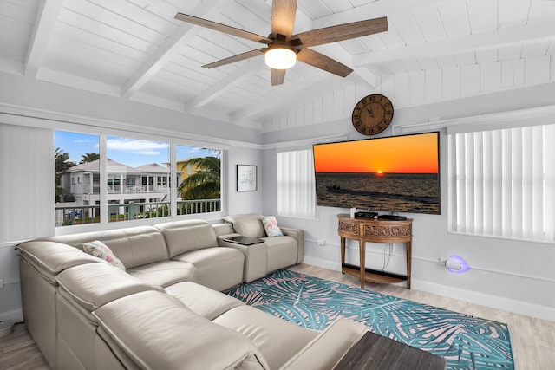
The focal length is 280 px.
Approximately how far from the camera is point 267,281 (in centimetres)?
391

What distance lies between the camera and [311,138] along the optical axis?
15.3 ft

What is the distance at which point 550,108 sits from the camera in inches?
110

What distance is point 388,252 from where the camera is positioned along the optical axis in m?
3.91

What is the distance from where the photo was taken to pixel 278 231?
4668 millimetres

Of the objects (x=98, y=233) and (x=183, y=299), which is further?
(x=98, y=233)

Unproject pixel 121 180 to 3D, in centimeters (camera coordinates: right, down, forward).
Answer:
(-207, -6, 370)

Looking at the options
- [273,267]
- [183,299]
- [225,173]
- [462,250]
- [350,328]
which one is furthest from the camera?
[225,173]

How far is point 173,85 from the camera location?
3.68m

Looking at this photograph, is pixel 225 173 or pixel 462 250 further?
pixel 225 173

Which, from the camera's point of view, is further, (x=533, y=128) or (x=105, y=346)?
(x=533, y=128)

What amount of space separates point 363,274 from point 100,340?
316 centimetres

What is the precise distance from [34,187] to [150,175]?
1339 millimetres

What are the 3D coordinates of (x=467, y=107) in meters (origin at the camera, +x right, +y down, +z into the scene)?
(2.25, -0.91, 3.29)

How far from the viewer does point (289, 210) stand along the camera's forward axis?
5.08 meters

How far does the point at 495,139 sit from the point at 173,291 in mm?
3706

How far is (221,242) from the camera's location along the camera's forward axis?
399 cm

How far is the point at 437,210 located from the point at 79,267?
3.69m

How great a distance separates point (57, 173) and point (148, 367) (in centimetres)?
314

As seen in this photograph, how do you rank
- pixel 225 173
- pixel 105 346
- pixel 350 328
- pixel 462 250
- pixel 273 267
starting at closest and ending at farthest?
pixel 105 346 → pixel 350 328 → pixel 462 250 → pixel 273 267 → pixel 225 173

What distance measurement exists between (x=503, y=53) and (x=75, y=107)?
4684 mm

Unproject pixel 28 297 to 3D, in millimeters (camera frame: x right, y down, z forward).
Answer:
(-2146, 970, 2395)

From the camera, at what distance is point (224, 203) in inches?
192
